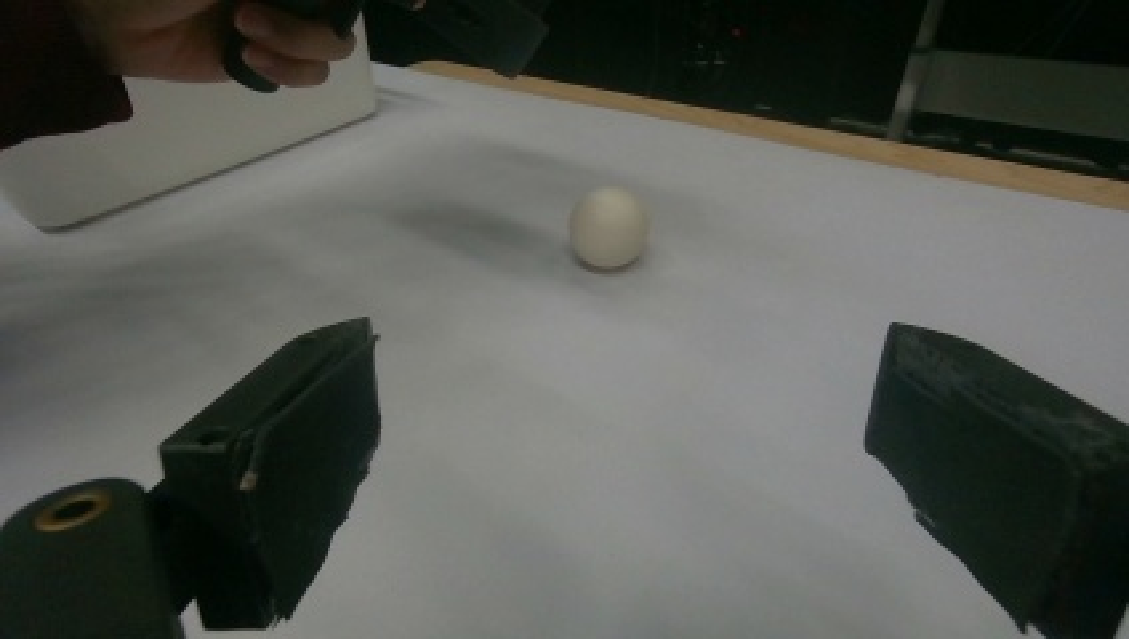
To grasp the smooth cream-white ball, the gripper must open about 37 mm.
